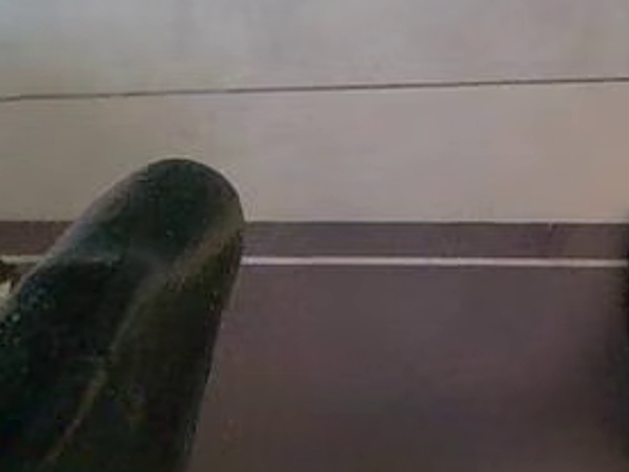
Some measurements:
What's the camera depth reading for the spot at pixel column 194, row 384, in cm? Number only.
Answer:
8.9
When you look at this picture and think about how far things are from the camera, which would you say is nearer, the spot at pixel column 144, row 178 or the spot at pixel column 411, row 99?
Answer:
spot at pixel column 144, row 178
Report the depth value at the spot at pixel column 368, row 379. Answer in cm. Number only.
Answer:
66.9
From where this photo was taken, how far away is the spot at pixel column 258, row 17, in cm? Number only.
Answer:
67.1
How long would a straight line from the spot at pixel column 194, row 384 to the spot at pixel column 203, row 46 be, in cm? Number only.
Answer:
61.4
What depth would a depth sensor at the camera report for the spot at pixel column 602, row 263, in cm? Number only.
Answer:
62.7
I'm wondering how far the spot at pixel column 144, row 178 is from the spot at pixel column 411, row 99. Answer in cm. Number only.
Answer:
56.4
